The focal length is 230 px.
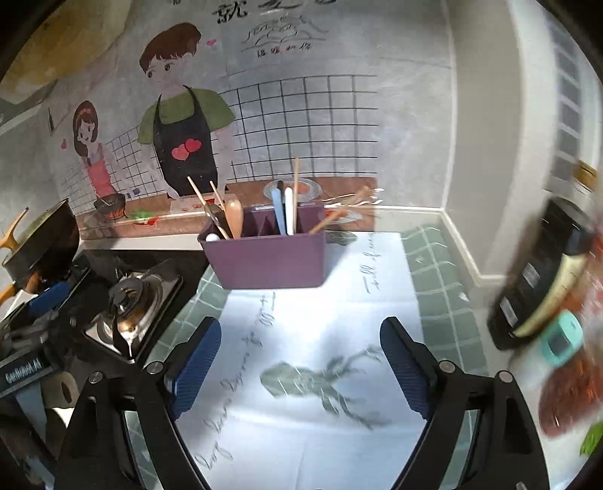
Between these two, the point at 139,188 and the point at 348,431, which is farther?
the point at 139,188

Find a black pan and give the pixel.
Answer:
[41, 237]

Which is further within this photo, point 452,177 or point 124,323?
point 452,177

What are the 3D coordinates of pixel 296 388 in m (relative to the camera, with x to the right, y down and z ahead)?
(-0.006, 0.156, 0.242)

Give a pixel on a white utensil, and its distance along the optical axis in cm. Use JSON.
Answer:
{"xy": [290, 214], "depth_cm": 35.2}

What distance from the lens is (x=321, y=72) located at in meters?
0.295

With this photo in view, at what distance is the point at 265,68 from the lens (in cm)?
30.0

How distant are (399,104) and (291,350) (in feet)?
1.376

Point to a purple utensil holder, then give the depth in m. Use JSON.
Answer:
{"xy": [270, 259], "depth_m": 0.332}

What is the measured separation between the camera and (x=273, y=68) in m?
0.299

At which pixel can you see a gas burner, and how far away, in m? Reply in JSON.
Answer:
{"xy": [127, 301], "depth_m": 0.340}

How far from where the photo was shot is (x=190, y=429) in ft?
0.642

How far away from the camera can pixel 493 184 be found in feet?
0.720

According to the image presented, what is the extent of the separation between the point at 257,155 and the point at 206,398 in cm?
41.5

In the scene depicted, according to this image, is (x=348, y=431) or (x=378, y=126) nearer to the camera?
(x=348, y=431)

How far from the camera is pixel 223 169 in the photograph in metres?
0.442

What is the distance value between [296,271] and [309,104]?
11.17 inches

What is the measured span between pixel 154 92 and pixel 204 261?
1.312 ft

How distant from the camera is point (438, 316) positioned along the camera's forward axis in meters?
0.283

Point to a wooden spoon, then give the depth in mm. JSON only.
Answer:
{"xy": [234, 218], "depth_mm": 342}

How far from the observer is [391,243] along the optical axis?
430 millimetres

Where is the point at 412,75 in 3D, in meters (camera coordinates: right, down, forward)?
(0.186, -0.300, 0.264)
